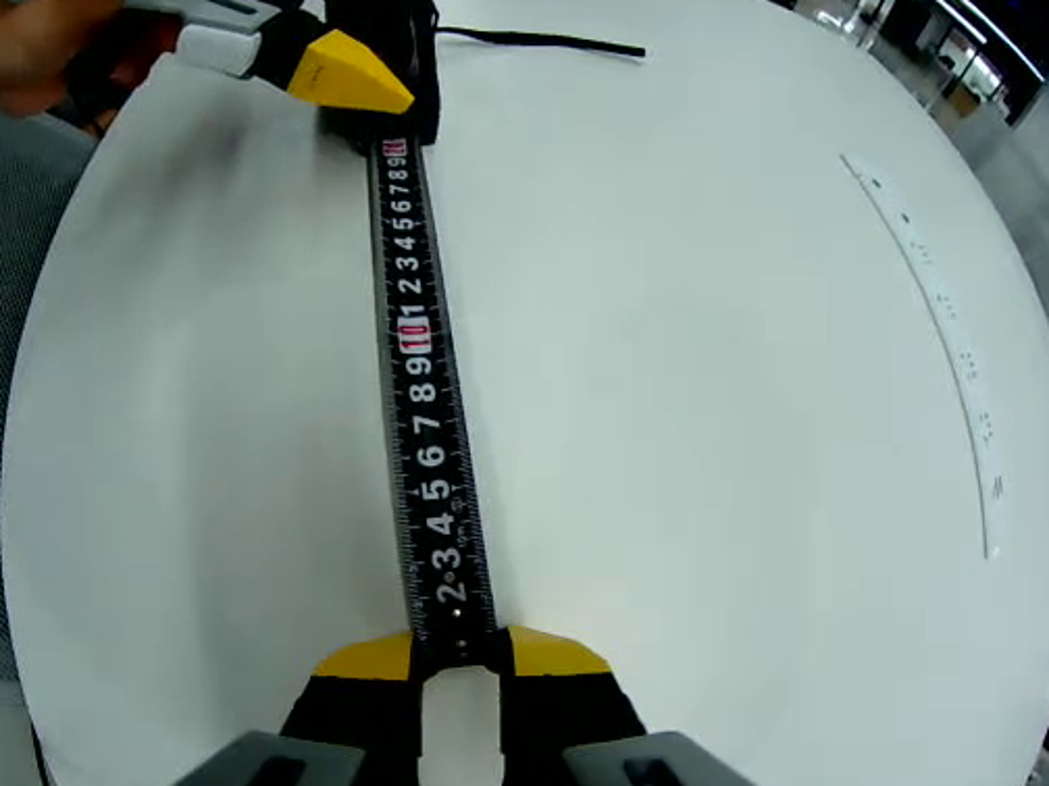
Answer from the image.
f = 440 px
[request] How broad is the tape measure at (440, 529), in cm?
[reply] I'd estimate 2.2 centimeters.
